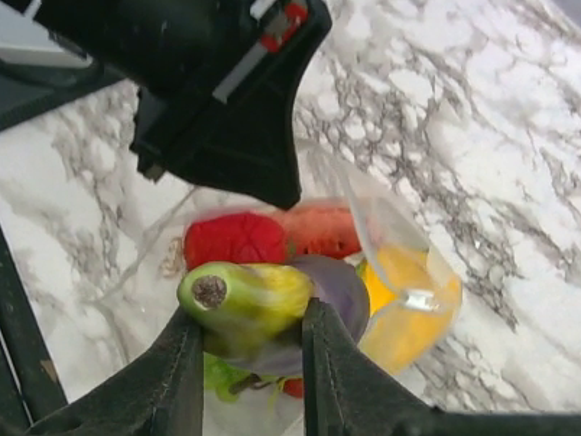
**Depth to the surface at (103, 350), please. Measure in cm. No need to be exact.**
Approximately 47 centimeters

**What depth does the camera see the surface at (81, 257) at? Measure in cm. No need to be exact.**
Approximately 51 centimeters

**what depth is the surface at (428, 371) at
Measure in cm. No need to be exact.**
Approximately 49 centimeters

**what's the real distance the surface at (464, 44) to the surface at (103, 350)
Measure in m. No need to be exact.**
Approximately 0.54 meters

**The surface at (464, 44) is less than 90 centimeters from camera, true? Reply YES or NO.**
YES

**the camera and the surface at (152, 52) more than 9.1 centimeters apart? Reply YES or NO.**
YES

